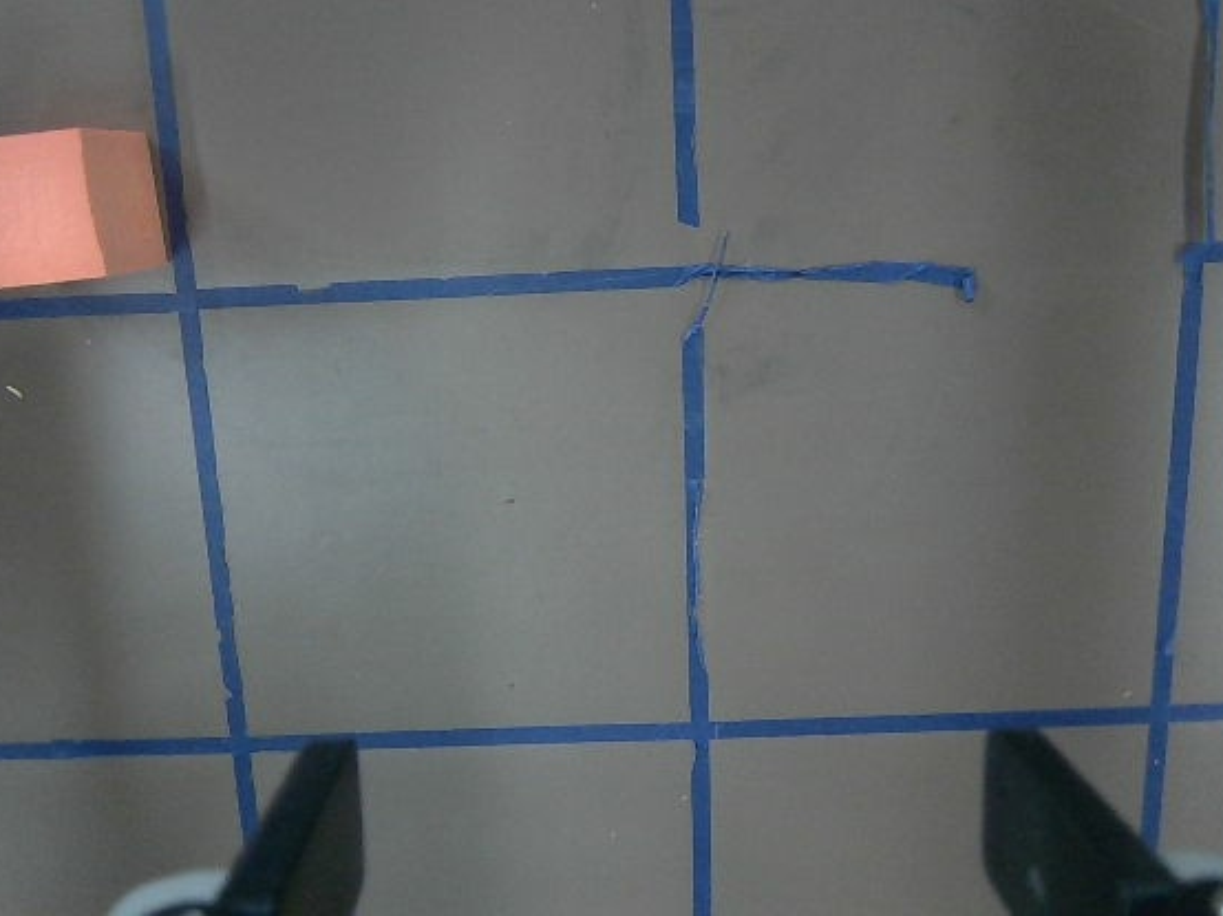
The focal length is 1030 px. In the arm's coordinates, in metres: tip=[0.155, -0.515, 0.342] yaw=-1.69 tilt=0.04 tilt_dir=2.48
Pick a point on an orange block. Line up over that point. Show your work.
Orange block: pixel (58, 204)
Where the gripper would land: (633, 411)
Offset right in the picture ≈ -0.241 m
Offset up in the picture ≈ 0.104 m
Picture right, in the arm's axes = (cos(yaw), sin(yaw)) = (cos(-1.69), sin(-1.69)) = (-0.119, -0.993)
Picture up, in the arm's axes = (-sin(yaw), cos(yaw)) = (0.993, -0.119)
Move = offset right × picture right + offset up × picture up = -0.241 × (-0.119, -0.993) + 0.104 × (0.993, -0.119) = (0.132, 0.227) m
New position = tip + move = (0.155, -0.515) + (0.132, 0.227) = (0.287, -0.288) m
Distance to move = √(0.132² + 0.227²) = 0.263 m
Already lined up (within 0.02 m)? 0.263 ≥ 0.02, so no
